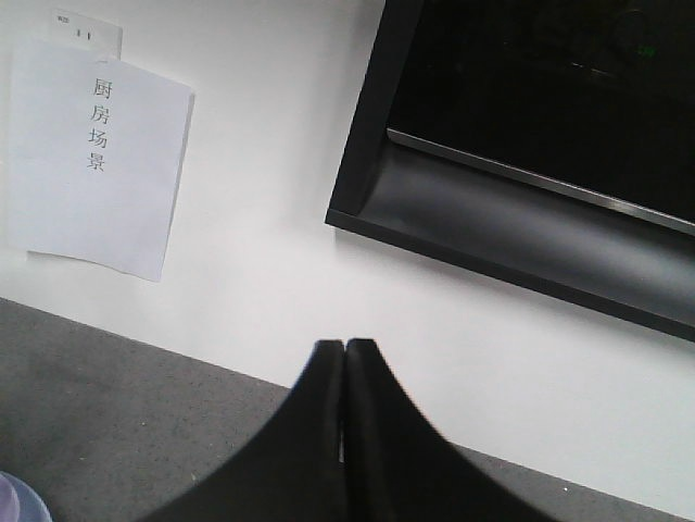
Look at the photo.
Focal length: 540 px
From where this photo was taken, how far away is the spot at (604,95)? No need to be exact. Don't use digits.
Five hundred twenty millimetres.
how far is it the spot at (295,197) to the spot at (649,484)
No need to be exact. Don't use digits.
Six hundred thirty-three millimetres.
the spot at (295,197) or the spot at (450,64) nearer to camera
The spot at (450,64).
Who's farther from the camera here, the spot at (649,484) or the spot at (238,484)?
The spot at (649,484).
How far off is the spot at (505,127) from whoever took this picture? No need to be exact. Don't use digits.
Five hundred forty-three millimetres.
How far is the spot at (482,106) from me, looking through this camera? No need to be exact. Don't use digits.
Five hundred thirty-seven millimetres.
